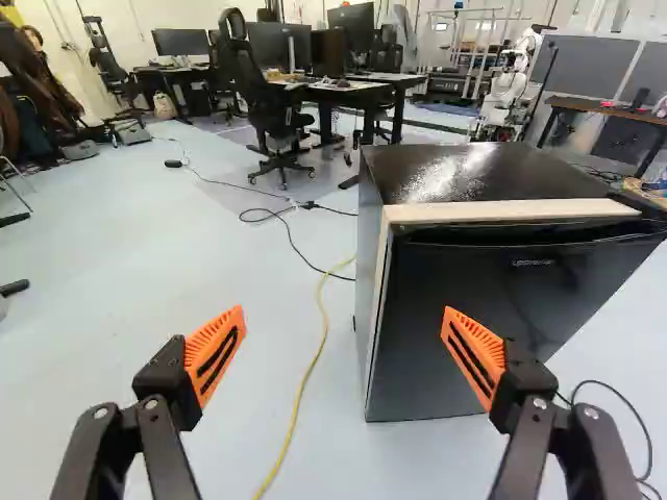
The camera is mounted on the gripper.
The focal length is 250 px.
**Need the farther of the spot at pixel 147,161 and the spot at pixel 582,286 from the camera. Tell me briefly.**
The spot at pixel 147,161, by depth.

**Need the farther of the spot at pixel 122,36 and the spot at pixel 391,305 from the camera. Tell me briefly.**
The spot at pixel 122,36, by depth.

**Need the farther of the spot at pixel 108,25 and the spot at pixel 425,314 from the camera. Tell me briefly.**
The spot at pixel 108,25, by depth.

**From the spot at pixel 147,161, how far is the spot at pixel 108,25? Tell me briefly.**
I'd say 9.7 feet.

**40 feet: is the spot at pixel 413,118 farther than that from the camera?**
no

